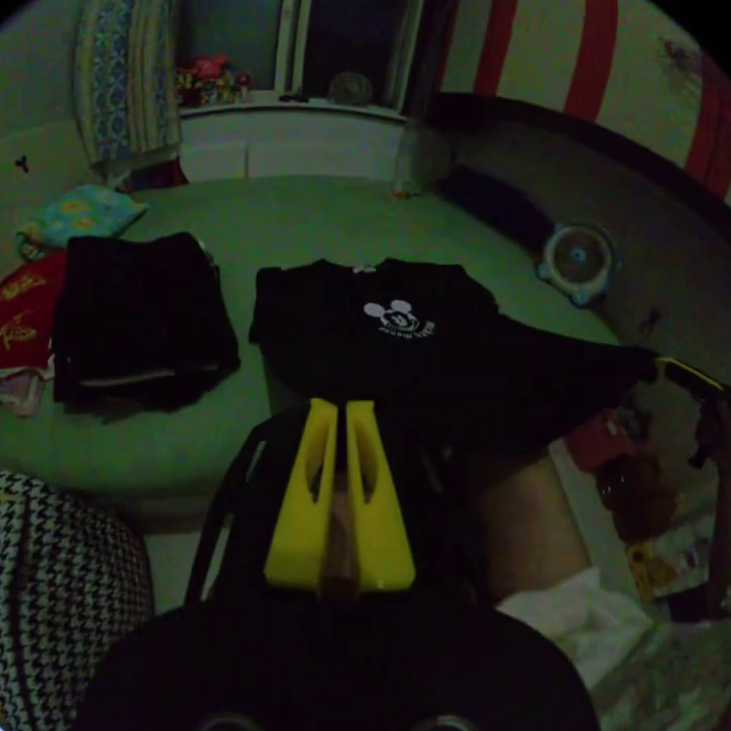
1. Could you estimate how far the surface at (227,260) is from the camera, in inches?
35.3in
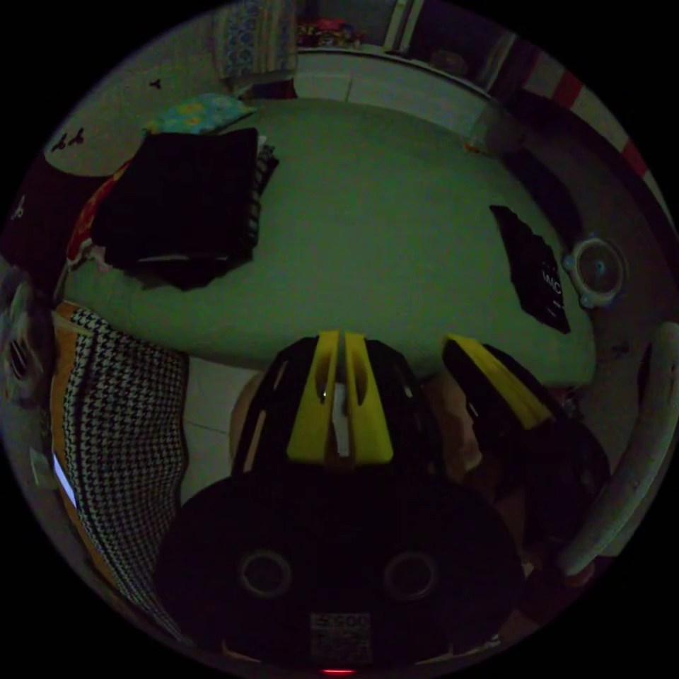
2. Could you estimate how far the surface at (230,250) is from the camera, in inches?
14.8in
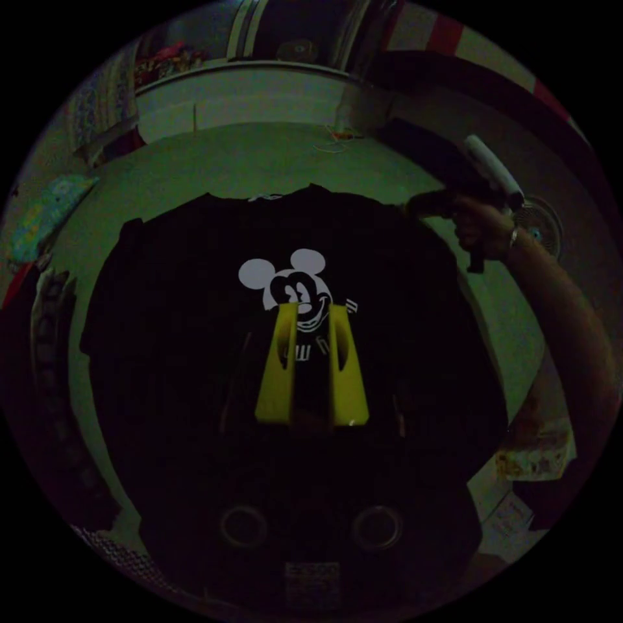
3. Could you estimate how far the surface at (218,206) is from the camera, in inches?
14.6in
